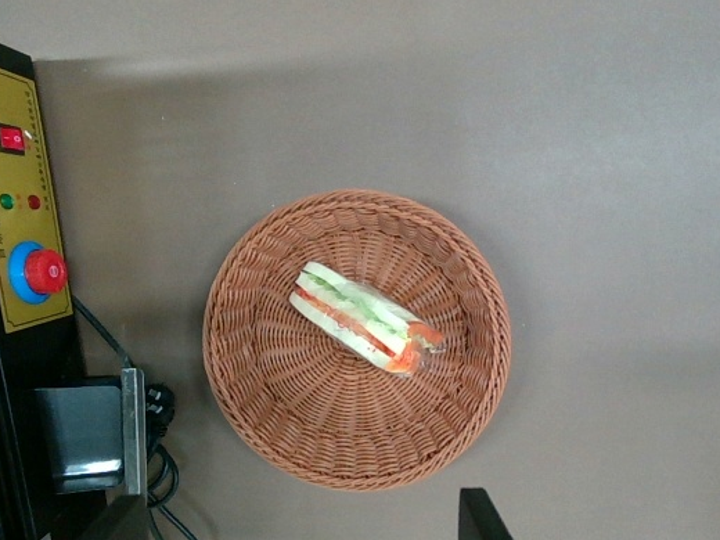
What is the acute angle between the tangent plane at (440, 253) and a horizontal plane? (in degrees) About 61°.
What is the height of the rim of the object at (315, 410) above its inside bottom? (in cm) About 4.4 centimetres.
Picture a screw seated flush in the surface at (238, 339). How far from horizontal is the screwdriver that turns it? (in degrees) About 31°.
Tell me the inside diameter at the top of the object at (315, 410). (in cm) About 27.3 centimetres.
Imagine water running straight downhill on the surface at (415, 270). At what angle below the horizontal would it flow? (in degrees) About 5°.
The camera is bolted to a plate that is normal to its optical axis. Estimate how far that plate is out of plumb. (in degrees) About 82°.
